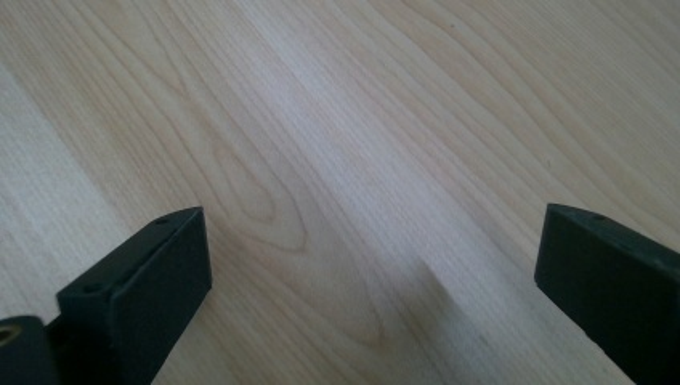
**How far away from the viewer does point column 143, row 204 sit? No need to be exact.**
10 cm

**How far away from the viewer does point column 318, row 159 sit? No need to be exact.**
12 cm

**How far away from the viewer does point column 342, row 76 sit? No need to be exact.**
14 cm

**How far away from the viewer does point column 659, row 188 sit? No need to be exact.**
16 cm

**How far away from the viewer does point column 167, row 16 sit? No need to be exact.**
13 cm

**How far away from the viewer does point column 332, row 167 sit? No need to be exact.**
12 cm

